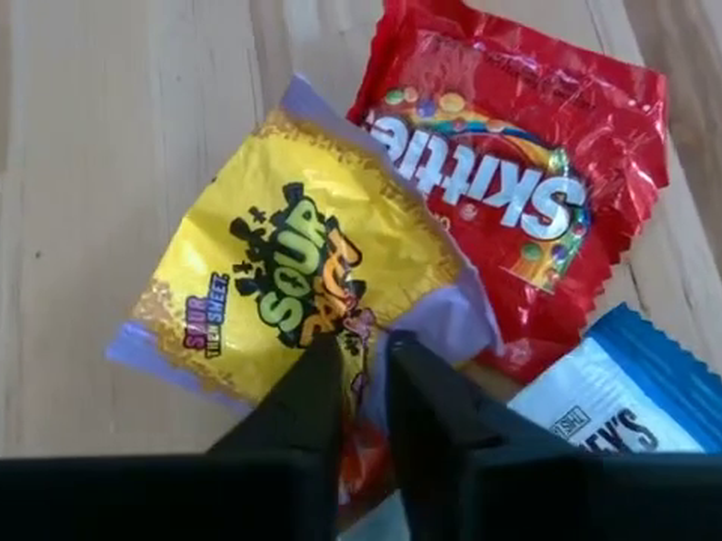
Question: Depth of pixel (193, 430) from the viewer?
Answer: 4.6 inches from the camera.

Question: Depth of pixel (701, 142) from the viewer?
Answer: 4.6 inches from the camera.

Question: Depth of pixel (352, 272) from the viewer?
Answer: 4.1 inches from the camera.

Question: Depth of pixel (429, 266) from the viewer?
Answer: 4.1 inches from the camera.

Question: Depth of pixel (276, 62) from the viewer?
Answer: 5.3 inches from the camera.

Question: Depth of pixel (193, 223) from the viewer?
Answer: 4.2 inches from the camera.

